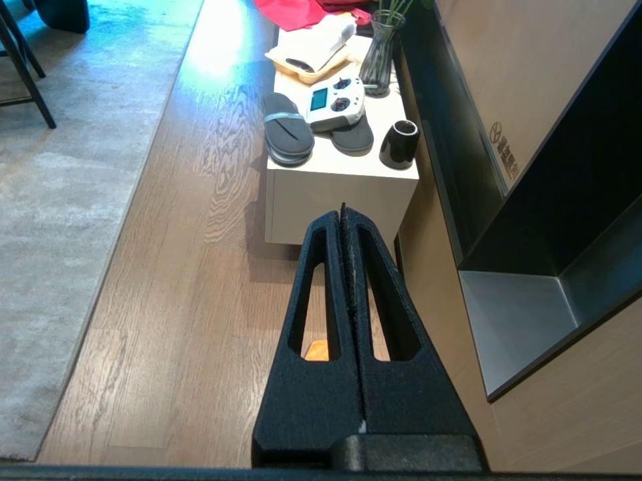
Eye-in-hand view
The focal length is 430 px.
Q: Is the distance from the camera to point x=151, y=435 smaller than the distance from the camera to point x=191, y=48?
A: yes
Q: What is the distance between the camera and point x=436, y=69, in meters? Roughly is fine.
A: 1.2
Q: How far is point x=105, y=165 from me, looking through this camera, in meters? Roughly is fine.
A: 1.5
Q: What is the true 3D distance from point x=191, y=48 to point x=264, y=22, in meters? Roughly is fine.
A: 0.5
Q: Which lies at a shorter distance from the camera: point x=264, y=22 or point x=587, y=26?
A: point x=587, y=26
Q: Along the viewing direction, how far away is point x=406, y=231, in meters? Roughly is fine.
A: 1.3
